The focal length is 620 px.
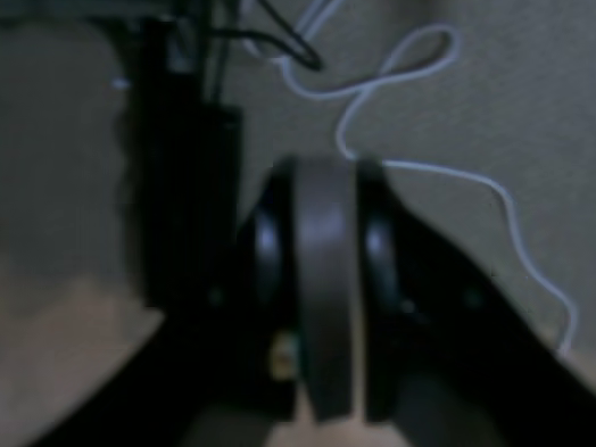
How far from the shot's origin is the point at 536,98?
460mm

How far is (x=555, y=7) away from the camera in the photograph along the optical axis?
440 millimetres

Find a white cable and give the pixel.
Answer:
[364,89]

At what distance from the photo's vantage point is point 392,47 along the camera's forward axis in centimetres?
45.6

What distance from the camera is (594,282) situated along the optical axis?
0.50m

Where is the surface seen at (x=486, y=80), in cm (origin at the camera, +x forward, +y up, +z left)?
(45.8, 10.6, -14.1)

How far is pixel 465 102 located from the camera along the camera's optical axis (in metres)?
0.46

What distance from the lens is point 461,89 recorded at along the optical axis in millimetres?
461

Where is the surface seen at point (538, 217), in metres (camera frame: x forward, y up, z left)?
(0.487, 0.004, -0.194)

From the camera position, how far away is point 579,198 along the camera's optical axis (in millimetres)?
481

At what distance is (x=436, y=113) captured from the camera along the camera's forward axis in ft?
1.53
